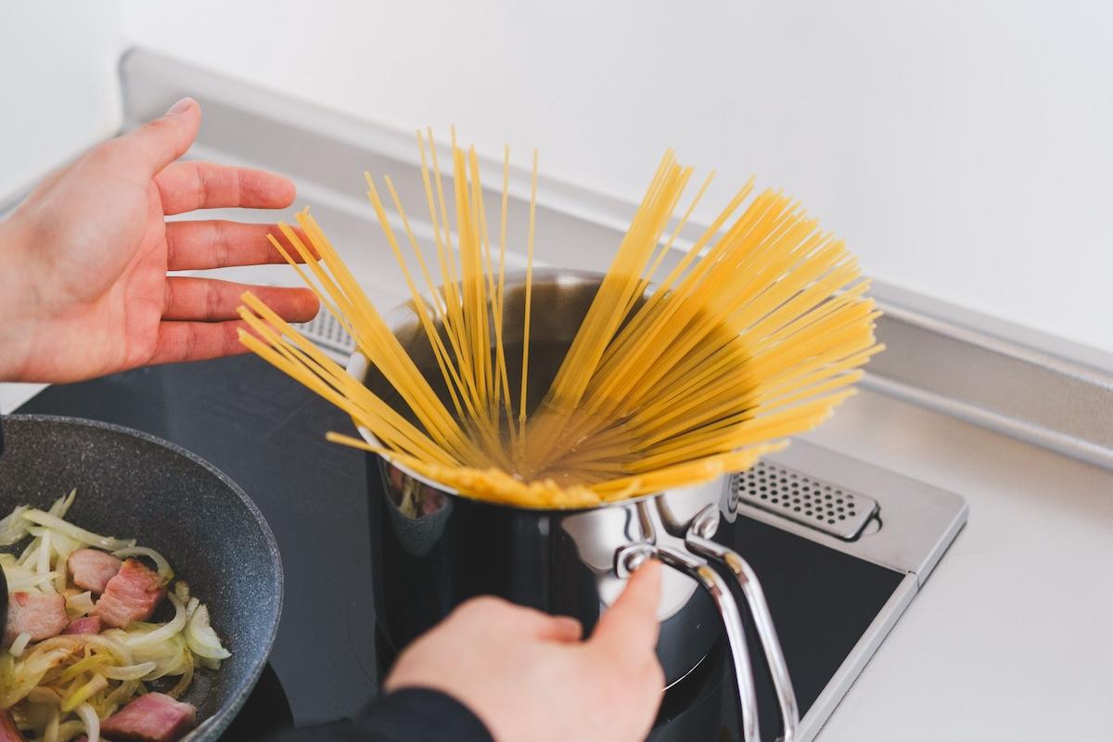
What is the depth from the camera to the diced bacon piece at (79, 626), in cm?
80.4
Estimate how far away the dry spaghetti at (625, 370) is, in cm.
78.8
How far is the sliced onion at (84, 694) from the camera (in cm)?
75.8
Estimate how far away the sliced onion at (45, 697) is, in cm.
76.2
